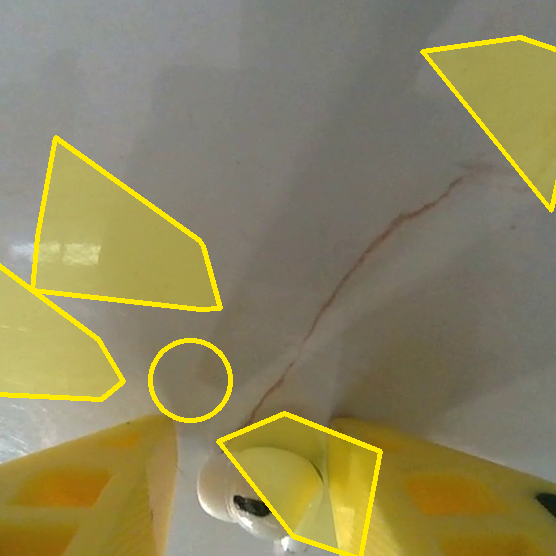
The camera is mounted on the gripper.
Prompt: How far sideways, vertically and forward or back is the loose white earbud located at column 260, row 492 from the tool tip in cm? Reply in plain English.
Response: 0.1 cm right, 0.2 cm down and 1.0 cm back to reach the loose white earbud located at column 260, row 492.

